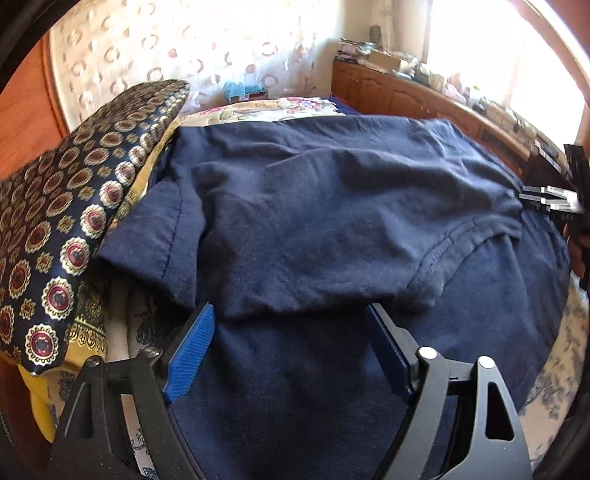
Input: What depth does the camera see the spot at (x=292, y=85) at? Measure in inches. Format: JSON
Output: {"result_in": 66.4}
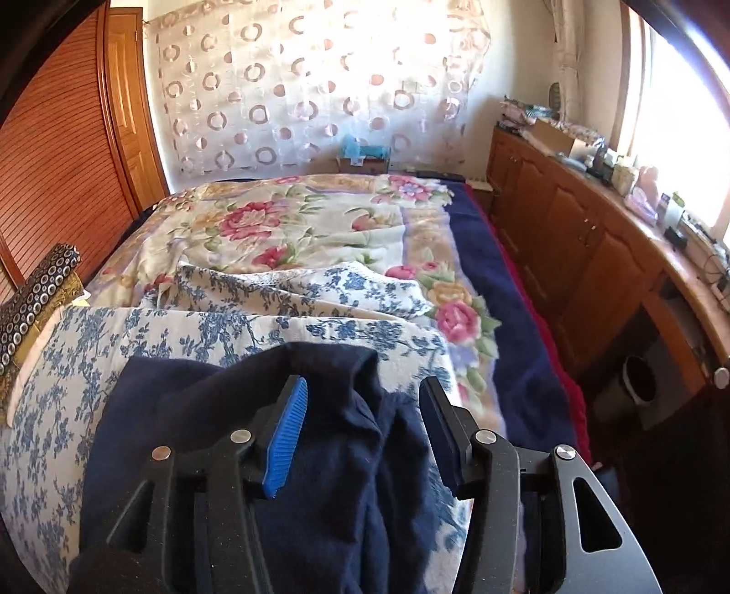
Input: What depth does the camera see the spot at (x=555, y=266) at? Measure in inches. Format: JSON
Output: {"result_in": 46.1}
